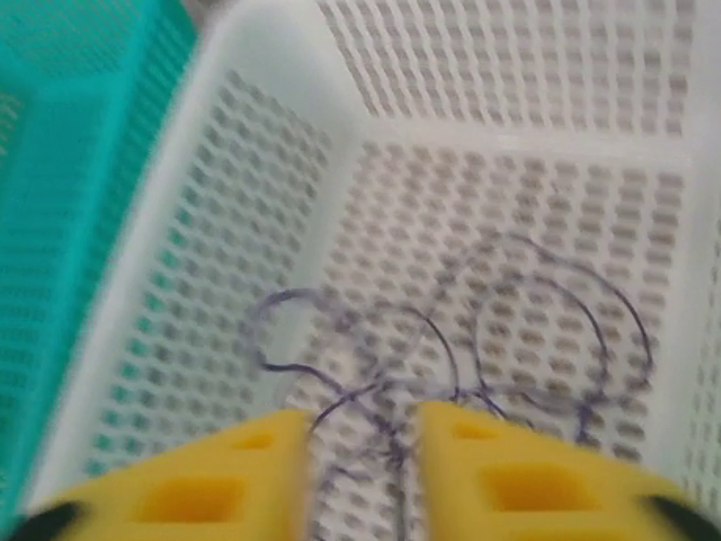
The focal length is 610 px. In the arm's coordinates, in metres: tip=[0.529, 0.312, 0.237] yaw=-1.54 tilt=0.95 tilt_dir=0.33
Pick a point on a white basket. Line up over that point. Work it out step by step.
White basket: at (634, 102)
Where the gripper would land: (548, 468)
Gap right in the picture ~ 0.065 m
Gap up in the picture ~ 0.147 m
Picture right, in the arm's axes = (cos(yaw), sin(yaw)) = (cos(-1.54), sin(-1.54)) = (0.031, -1.000)
Picture up, in the arm's axes = (-sin(yaw), cos(yaw)) = (1.000, 0.031)
Move = gap right * picture right + gap up * picture up = 0.065 * (0.031, -1.000) + 0.147 * (1.000, 0.031) = (0.149, -0.060) m
Goal = tip + move = (0.529, 0.312) + (0.149, -0.060) = (0.678, 0.252) m
Length of the move = sqrt(0.149**2 + (-0.060)**2) = 0.161 m
Lined up already (within 0.02 m)? 0.161 >= 0.02, so no
